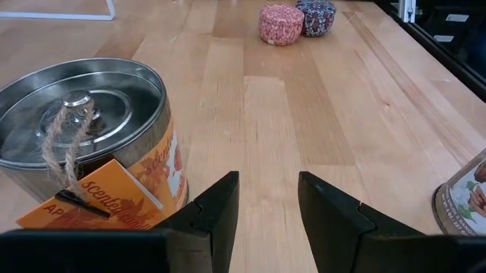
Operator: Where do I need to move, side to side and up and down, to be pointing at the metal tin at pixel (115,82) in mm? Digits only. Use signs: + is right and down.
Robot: [-77, -40]
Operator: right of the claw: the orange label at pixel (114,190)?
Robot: no
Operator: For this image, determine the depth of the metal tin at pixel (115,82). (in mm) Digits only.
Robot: 126
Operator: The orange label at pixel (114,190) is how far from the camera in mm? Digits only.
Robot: 97
